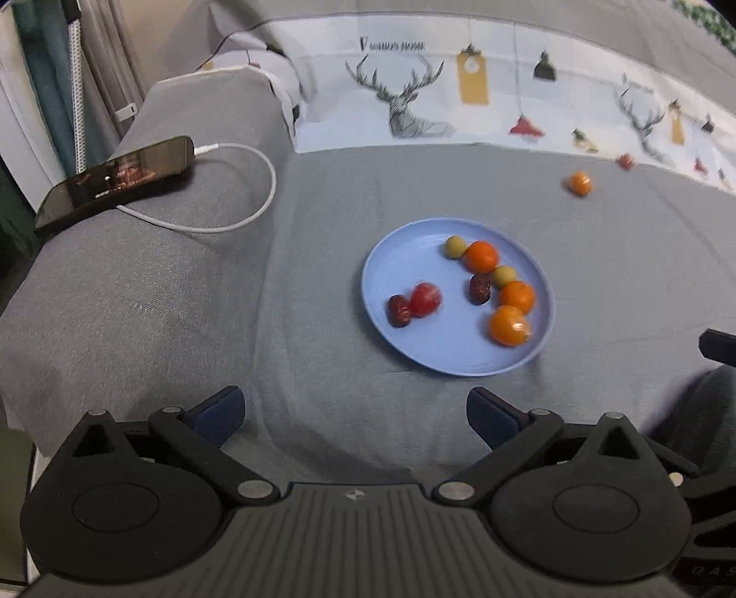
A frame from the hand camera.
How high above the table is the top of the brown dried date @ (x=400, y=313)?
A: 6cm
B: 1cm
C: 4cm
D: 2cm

D

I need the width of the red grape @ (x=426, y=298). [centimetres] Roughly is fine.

3cm

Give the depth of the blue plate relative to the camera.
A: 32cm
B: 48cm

A

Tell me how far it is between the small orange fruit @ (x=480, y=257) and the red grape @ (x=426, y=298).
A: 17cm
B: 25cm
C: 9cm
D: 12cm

C

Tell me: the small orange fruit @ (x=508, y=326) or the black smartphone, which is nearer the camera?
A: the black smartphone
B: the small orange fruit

A

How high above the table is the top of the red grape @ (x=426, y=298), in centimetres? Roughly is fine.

3cm

